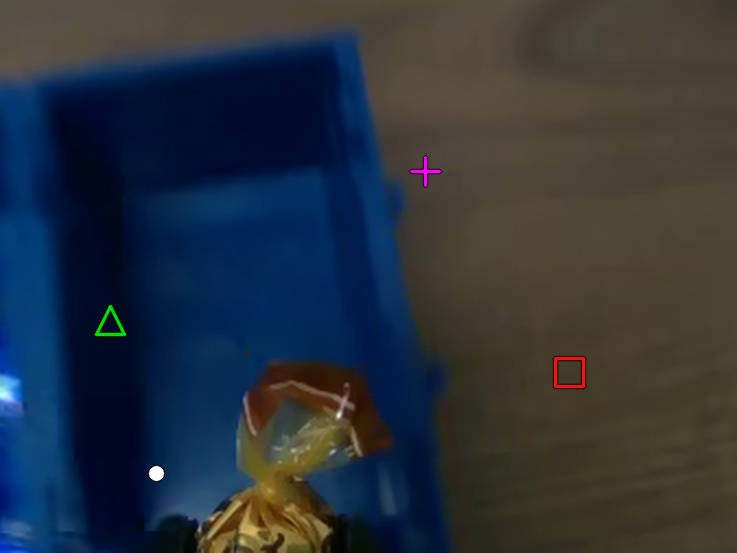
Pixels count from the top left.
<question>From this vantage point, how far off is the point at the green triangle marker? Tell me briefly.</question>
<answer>0.231 meters, roughly.</answer>
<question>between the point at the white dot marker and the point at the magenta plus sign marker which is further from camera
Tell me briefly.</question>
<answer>I think the point at the magenta plus sign marker.</answer>
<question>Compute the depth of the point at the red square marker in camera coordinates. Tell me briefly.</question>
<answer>It's about 0.279 meters away.</answer>
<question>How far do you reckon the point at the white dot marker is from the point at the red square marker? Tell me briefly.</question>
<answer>Roughly 0.158 meters.</answer>
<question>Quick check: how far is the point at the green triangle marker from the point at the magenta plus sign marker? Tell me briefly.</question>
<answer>Close to 0.141 meters.</answer>
